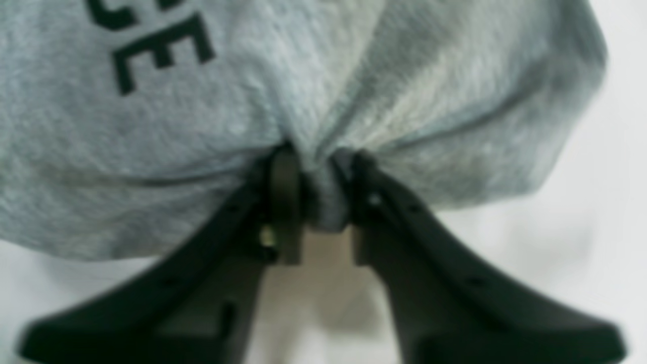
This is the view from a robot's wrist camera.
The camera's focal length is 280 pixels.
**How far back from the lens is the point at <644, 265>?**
130 millimeters.

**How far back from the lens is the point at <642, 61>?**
142 millimeters.

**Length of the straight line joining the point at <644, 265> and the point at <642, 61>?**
105 millimeters.

